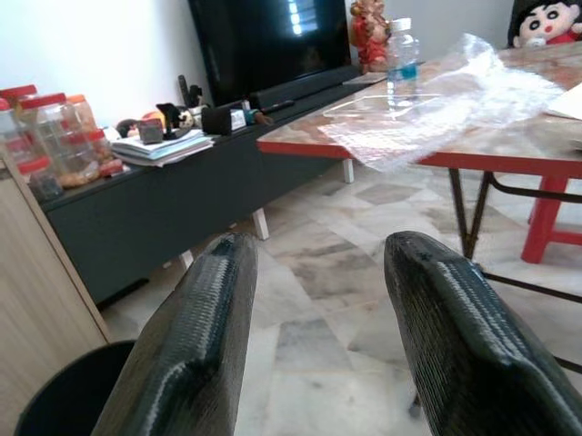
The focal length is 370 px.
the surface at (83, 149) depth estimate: 1132 mm
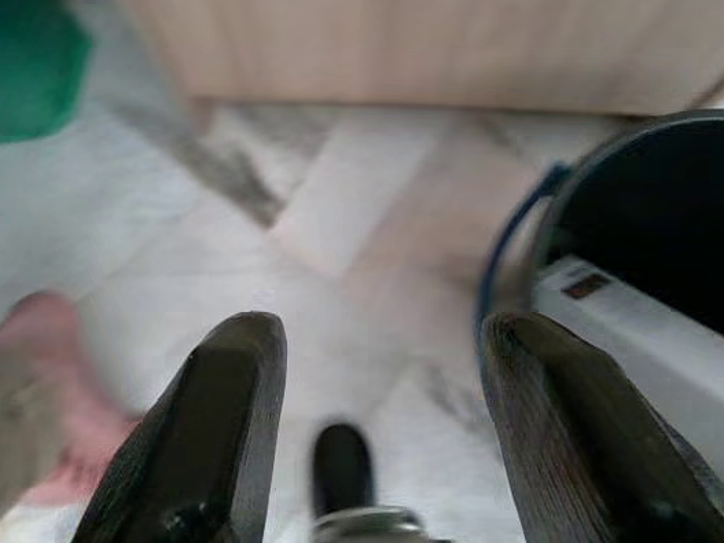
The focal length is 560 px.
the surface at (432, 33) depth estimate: 511 mm
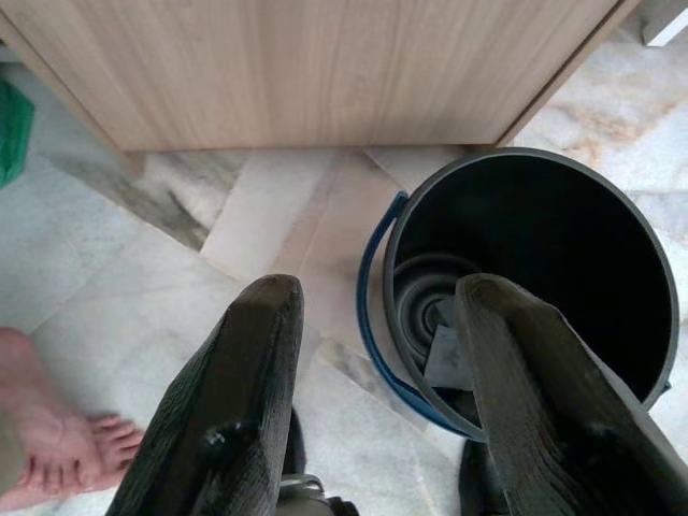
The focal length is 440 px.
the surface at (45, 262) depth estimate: 643 mm
